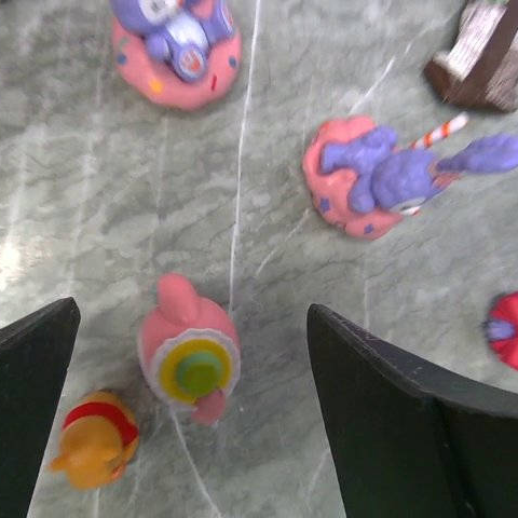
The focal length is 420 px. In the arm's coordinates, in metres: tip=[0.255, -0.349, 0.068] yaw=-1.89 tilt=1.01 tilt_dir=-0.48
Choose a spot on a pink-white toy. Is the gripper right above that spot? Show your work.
Pink-white toy: pixel (188, 337)
Spot straight below the gripper: (187, 311)
Offset right in the image ≈ -0.001 m
Offset up in the image ≈ -0.009 m
Image right, in the arm's axes = (cos(yaw), sin(yaw)) = (cos(-1.89), sin(-1.89)) = (-0.314, -0.949)
Image up, in the arm's axes = (-sin(yaw), cos(yaw)) = (0.949, -0.314)
Move = offset right × image right + offset up × image up = -0.001 × (-0.314, -0.949) + (-0.009) × (0.949, -0.314) = (-0.008, 0.004) m
Target = tip + move = (0.255, -0.349) + (-0.008, 0.004) = (0.247, -0.345) m
Length of the move = √((-0.008)² + 0.004²) = 0.009 m
Lined up (within 0.02 m)? 0.009 < 0.02, so yes
